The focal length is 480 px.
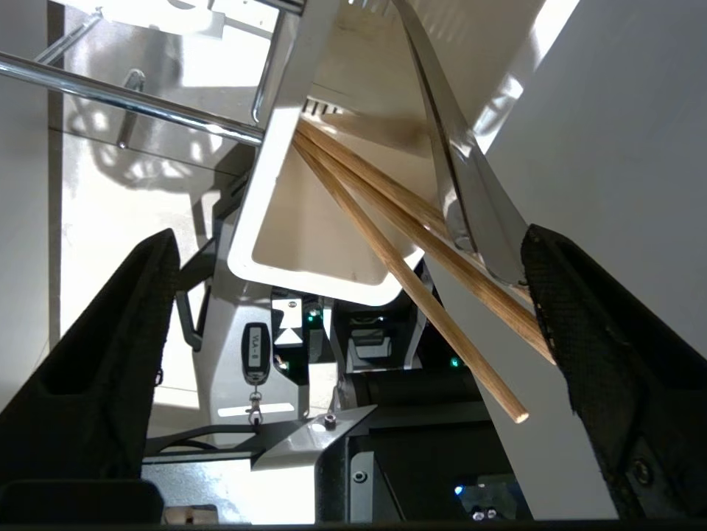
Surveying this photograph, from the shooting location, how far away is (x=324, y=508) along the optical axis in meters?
0.377

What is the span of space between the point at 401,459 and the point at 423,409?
0.215ft

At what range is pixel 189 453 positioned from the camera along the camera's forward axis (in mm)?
377

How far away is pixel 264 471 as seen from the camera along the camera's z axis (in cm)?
37.1

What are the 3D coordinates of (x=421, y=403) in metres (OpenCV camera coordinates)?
(0.060, 0.126, 0.442)

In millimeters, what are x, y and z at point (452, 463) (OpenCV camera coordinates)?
(76, 155, 382)

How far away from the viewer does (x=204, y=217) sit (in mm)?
891

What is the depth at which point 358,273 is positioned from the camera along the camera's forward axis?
221 mm

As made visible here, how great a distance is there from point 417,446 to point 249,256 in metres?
0.256

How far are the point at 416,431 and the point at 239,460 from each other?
14.6 centimetres

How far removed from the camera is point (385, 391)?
46.4 cm

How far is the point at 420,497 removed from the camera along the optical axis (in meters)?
0.356

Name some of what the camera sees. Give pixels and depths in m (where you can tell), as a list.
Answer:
- chopsticks (384,248)
- white utensil cup (313,251): 0.222 m
- chrome rail (63,77)
- fork (468,192)

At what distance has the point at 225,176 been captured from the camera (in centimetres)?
84.9
